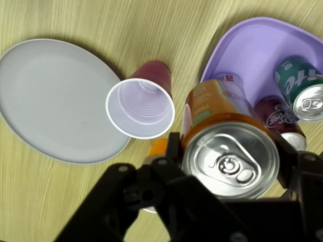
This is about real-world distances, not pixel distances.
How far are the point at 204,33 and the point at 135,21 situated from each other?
108 millimetres

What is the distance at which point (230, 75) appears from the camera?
15.35 inches

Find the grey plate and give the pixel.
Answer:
(57, 100)

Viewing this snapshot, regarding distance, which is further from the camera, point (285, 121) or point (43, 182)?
point (43, 182)

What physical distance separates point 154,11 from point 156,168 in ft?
1.043

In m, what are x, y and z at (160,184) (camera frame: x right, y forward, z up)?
(0.000, 0.114, -0.029)

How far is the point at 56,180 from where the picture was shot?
0.615 m

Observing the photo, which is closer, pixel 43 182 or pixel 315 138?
pixel 315 138

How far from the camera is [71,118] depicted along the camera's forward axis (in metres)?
0.500

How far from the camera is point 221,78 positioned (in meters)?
0.404

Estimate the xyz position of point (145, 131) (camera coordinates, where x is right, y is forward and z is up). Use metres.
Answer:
(-0.023, 0.355, -0.014)

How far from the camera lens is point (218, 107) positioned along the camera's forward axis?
146 millimetres

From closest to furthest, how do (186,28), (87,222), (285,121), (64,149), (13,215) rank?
1. (87,222)
2. (285,121)
3. (186,28)
4. (64,149)
5. (13,215)

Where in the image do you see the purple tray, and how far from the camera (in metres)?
(249, 47), 0.377 metres

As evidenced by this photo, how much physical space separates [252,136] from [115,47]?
0.336m

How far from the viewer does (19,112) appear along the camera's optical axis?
0.508 metres

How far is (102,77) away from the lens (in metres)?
0.436

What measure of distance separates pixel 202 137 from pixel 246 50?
29.4 centimetres

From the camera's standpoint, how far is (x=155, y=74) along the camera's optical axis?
33.1 cm
